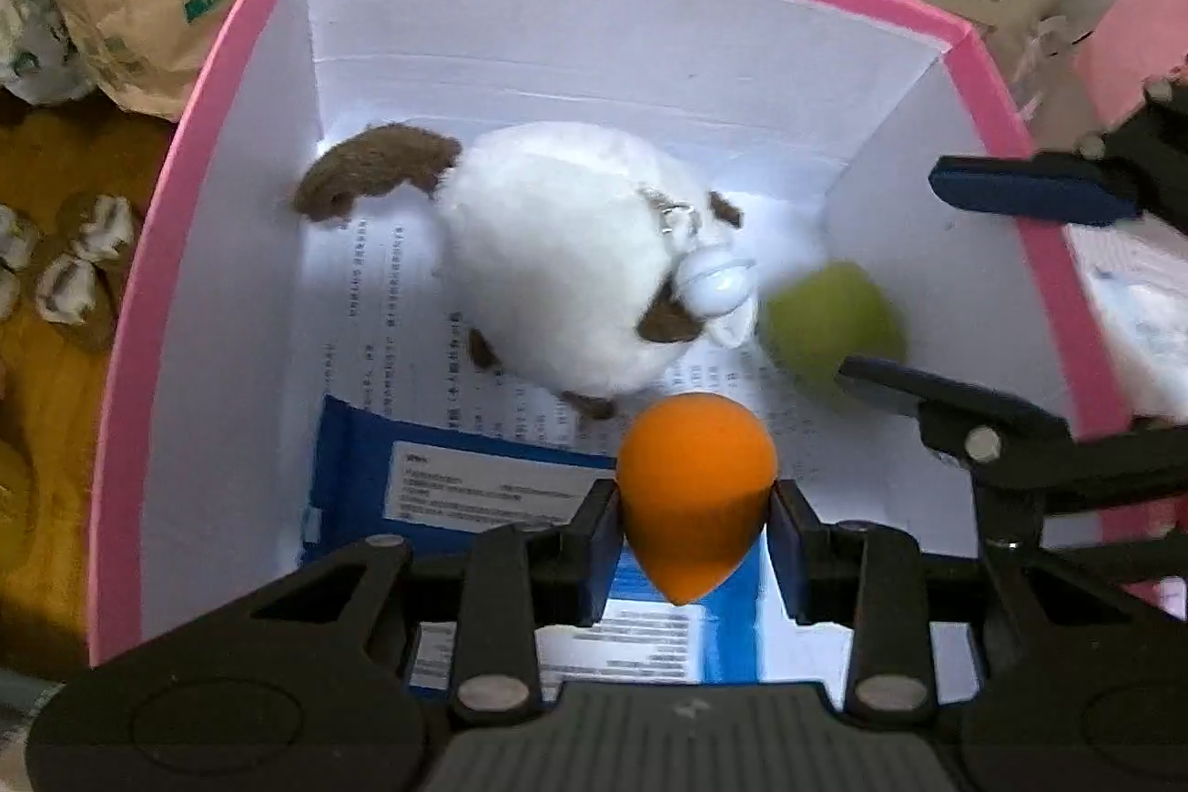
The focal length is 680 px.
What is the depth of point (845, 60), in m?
0.204
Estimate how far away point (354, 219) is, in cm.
21.2
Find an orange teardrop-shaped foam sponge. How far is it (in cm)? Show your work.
Pixel: (696, 460)
Endpoints: (684, 394), (715, 587)
Size in pixels = √((715 - 684)² + (587 - 394)²) = 195 px
Physical size ≈ 4.6 cm
Distance = focal length · physical size / size in pixels = 680 · 4.6 / 195 = 16.0 cm
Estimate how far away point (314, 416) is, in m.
0.181
